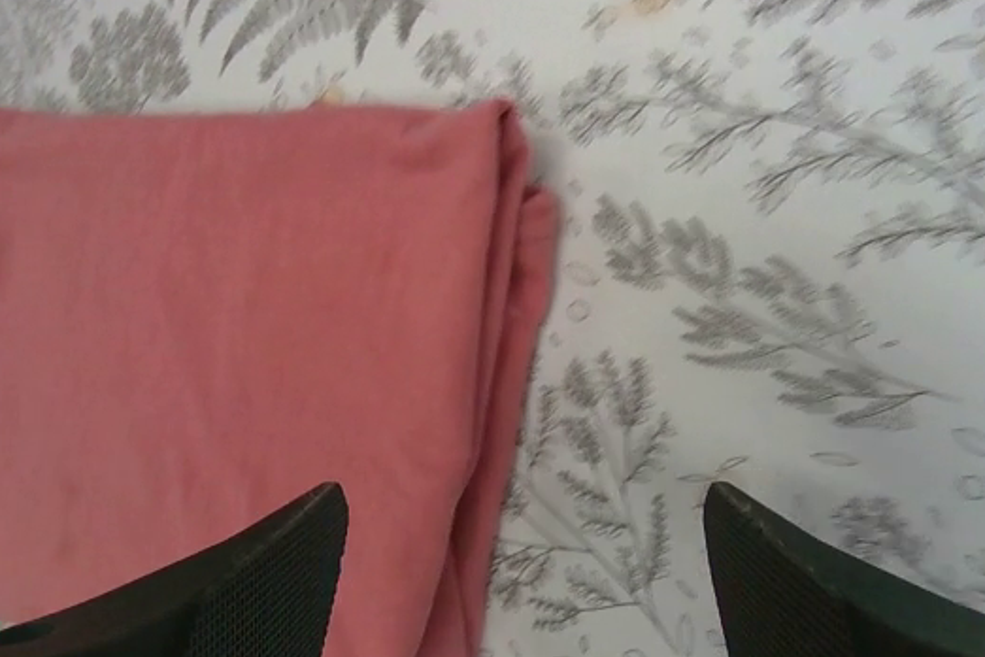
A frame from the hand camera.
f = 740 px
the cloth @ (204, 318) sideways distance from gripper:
Left by 11 centimeters.
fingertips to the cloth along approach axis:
11 centimeters.
